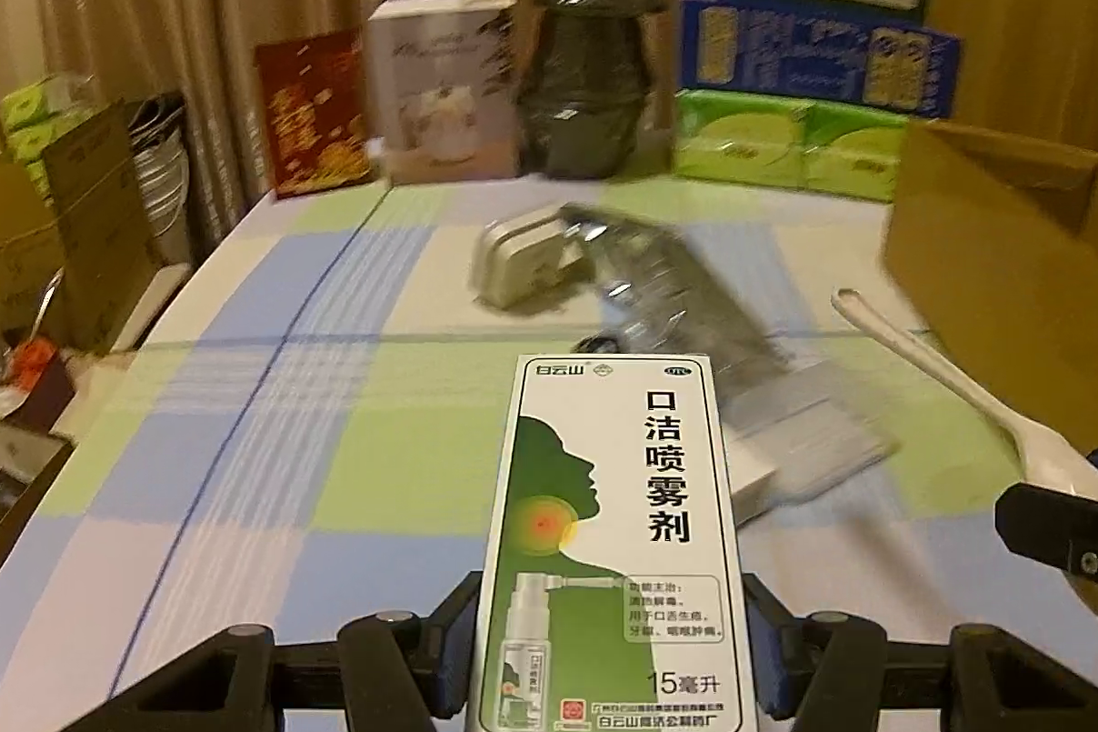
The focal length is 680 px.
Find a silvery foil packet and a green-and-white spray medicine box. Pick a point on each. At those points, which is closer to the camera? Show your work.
Silvery foil packet: pixel (683, 299), depth ~ 36.1 cm
Green-and-white spray medicine box: pixel (615, 543), depth ~ 13.9 cm
Depths: 13.9 < 36.1
Closer to the camera: green-and-white spray medicine box
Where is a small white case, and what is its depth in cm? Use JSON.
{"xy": [523, 263], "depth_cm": 41.4}
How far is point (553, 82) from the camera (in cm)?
55.7
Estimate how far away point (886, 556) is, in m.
0.286
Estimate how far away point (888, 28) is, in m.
0.512
